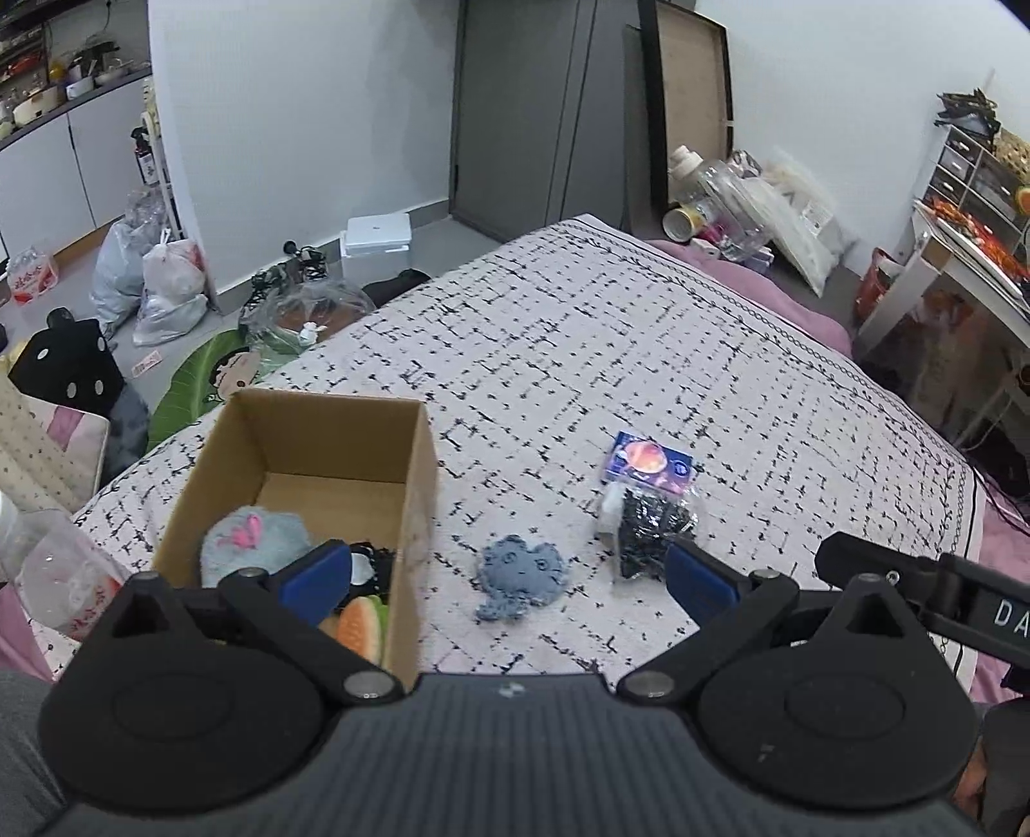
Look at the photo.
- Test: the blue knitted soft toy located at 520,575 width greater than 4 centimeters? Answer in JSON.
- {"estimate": true}
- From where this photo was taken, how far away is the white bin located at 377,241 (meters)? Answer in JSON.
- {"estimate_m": 1.245}
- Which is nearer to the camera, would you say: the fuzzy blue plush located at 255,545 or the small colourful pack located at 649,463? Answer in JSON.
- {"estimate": "fuzzy blue plush"}
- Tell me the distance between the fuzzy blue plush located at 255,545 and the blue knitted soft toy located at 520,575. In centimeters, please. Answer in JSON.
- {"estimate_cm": 17.9}
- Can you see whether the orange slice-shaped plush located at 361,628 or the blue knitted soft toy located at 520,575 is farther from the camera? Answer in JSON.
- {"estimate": "blue knitted soft toy"}
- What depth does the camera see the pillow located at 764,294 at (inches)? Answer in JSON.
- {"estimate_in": 25.4}
